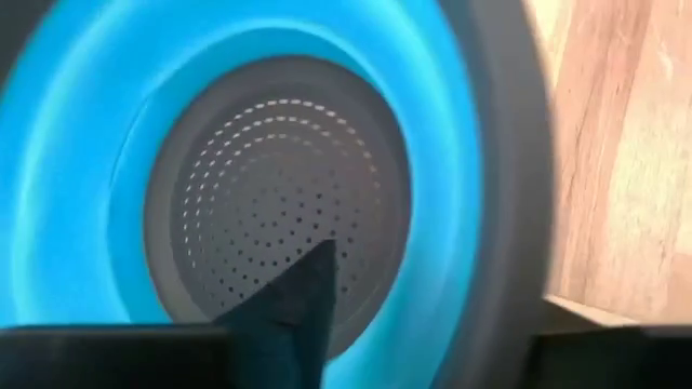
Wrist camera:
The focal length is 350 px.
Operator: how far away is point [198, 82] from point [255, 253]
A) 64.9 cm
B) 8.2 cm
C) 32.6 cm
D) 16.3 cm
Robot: B
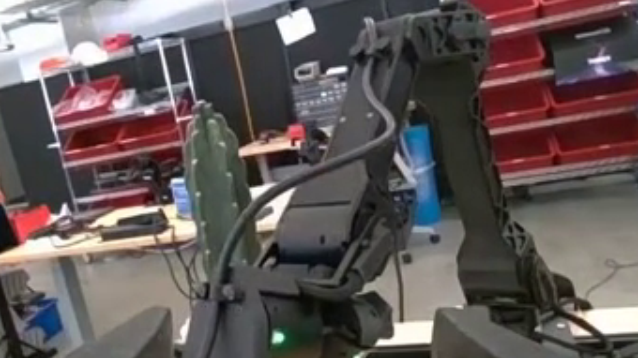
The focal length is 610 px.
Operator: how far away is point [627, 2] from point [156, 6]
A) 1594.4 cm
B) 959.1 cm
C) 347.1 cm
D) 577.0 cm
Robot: C
